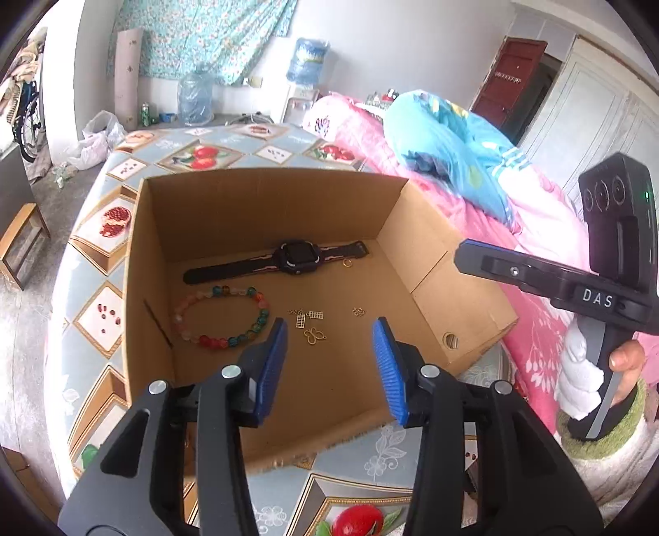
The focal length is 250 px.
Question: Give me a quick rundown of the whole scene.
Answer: Two black gripper jaws with blue pads reach toward an open cardboard box holding a watch, a beaded bracelet and some small metal pieces. The box sits on a fruit-patterned table cover, and a gloved hand holds another black device on the right. Behind are a bed with pink and blue bedding, large water bottles and a teal patterned curtain.

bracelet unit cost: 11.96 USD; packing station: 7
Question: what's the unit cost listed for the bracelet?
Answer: 11.96 USD

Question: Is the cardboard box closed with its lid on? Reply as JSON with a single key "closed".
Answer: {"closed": false}

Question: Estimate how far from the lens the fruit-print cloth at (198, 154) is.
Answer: 39.6 cm

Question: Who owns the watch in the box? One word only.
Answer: Unknown

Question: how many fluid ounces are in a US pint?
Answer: There are 16 US fluid ounces in a US pint.

